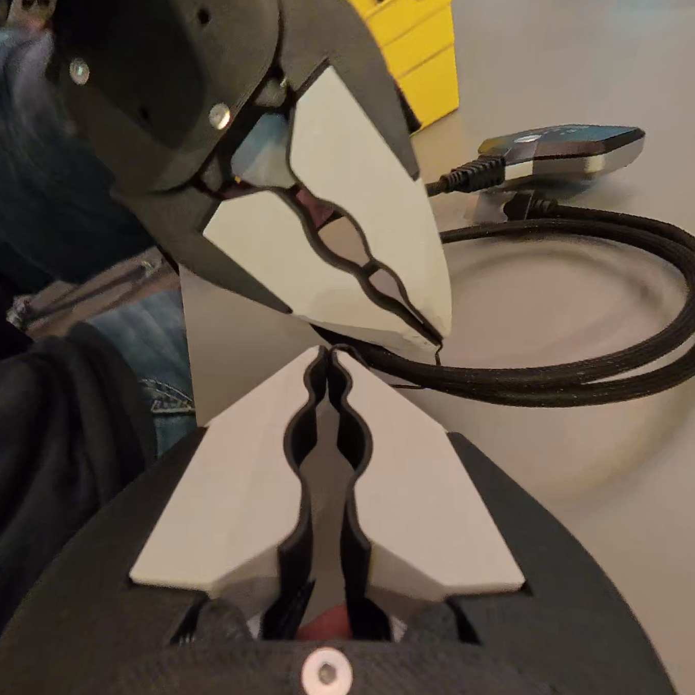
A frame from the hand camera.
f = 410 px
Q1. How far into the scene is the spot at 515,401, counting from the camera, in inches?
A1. Maybe 5 inches.

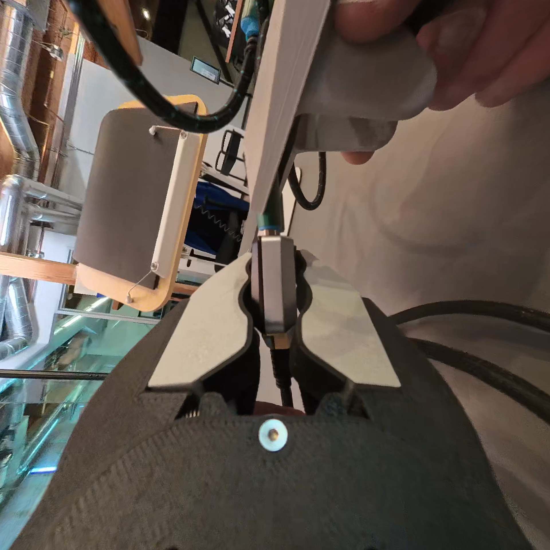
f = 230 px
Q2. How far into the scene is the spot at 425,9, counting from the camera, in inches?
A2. Maybe 3 inches.

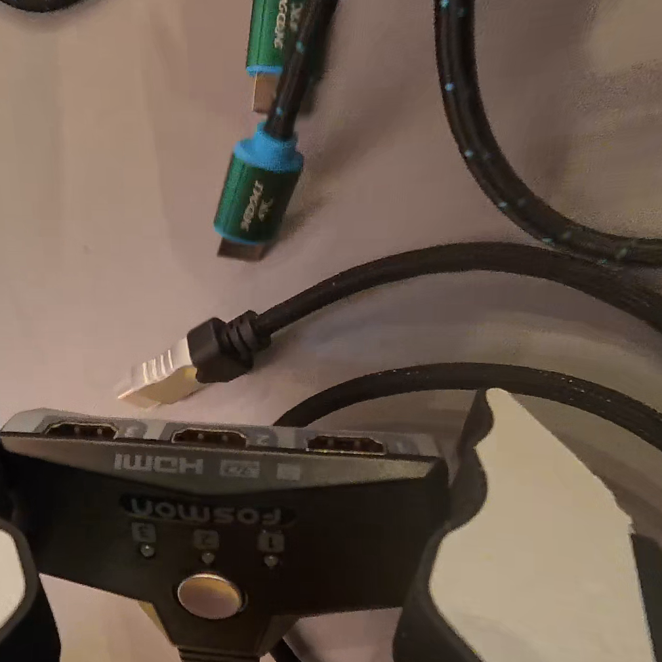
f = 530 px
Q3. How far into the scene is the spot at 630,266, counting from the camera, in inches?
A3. Maybe 6 inches.

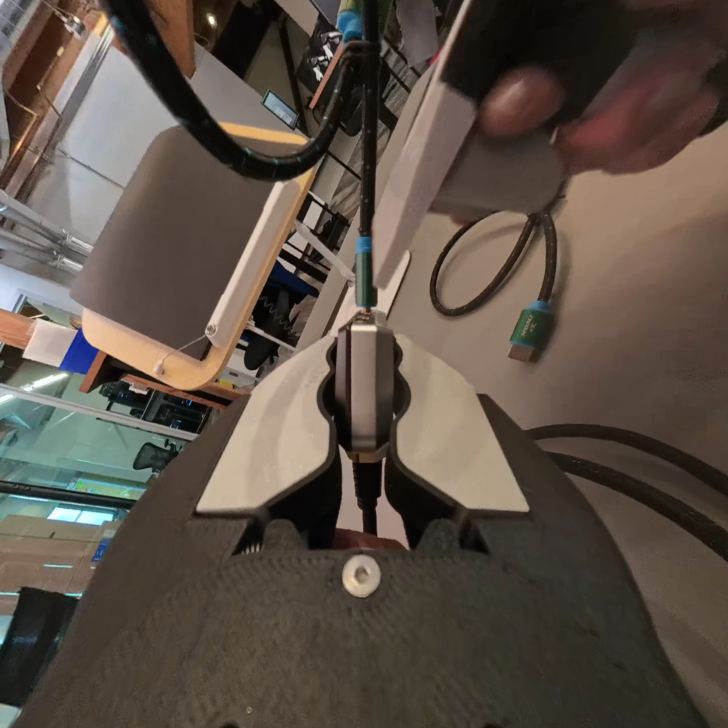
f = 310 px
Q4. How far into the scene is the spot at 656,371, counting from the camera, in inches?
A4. Maybe 6 inches.

